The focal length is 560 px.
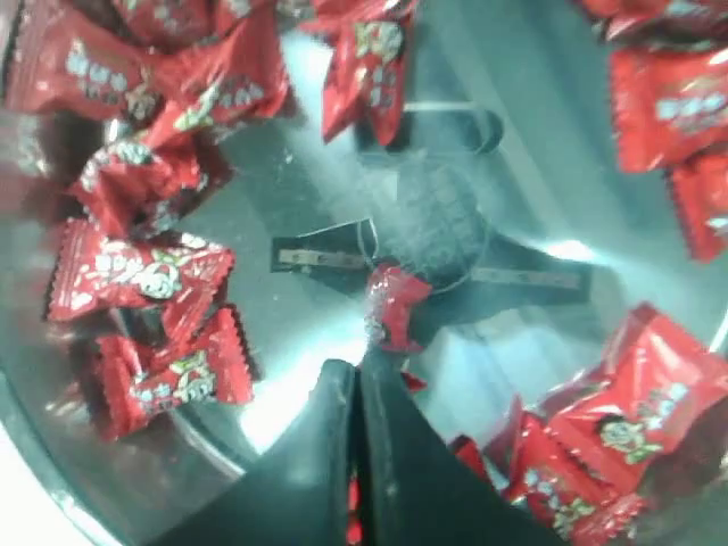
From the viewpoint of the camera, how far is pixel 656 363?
0.153 meters

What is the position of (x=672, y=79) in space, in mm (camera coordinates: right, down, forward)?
(74, -40, 134)

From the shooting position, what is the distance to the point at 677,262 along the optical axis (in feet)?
0.508

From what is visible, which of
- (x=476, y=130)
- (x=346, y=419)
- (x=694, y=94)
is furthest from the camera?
(x=476, y=130)

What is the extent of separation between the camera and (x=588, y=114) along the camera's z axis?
14.9 centimetres

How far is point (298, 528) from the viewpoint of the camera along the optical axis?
0.200 ft

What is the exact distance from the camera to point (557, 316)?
16.3cm

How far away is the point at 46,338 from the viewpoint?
0.159 m

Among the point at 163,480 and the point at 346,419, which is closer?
the point at 346,419

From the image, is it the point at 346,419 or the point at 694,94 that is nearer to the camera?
the point at 346,419

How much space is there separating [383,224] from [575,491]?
0.299 ft

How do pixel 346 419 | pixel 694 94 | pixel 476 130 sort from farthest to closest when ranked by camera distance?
pixel 476 130, pixel 694 94, pixel 346 419

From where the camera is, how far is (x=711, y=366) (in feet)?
0.482

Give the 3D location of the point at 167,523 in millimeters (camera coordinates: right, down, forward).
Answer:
(-56, 79, 164)

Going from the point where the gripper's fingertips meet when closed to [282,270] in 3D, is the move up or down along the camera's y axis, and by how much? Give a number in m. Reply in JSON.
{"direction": "up", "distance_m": 0.025}

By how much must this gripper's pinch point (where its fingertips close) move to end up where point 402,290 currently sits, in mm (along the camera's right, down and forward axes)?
(12, -20, 47)

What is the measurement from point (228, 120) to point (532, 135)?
0.081 meters

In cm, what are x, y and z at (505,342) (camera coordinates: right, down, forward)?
(4.3, 2.8, 16.7)

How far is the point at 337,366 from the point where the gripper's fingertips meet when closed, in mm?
14

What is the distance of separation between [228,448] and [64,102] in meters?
0.114

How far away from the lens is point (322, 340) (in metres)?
0.175

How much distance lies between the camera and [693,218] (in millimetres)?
146

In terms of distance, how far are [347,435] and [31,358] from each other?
0.111 m

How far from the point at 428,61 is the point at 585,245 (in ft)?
0.218

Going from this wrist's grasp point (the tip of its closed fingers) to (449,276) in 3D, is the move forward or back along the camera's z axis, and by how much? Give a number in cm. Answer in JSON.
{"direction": "forward", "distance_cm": 4.4}

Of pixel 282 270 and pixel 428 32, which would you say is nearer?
pixel 428 32

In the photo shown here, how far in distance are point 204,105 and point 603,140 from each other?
10.4 centimetres
